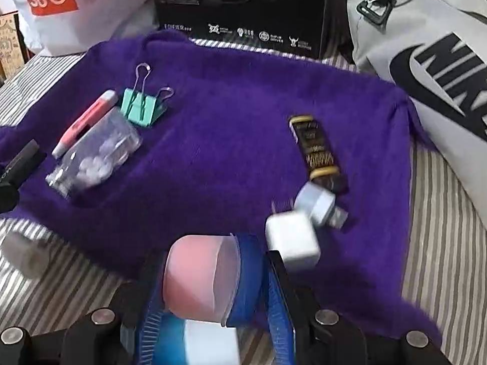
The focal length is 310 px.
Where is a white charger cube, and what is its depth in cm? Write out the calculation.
Pixel: (290, 232)
Endpoints: (283, 213), (301, 271)
Apparent size = √((301 - 283)² + (271 - 213)²) = 61 px
Actual size ≈ 3.6 cm
Depth = focal length × actual size / apparent size = 310 × 3.6 / 61 = 18.3 cm
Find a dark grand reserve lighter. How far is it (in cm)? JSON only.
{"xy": [326, 173], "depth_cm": 21.0}
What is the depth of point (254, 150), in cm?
24.2
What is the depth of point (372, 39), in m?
0.244
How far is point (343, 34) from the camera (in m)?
0.332
